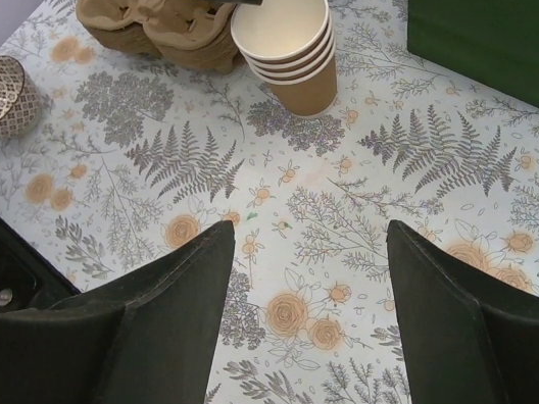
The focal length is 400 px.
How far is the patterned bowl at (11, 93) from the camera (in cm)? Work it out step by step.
Real span: about 10.1 cm
Edges: (12, 58), (12, 137)
Span in pixels = 137 - 58 = 79 px
Depth = focal length * real span / span in pixels = 400 * 10.1 / 79 = 51.1 cm
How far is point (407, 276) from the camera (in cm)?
11.7
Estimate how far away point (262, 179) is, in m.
0.441
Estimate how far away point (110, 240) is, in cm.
45.2
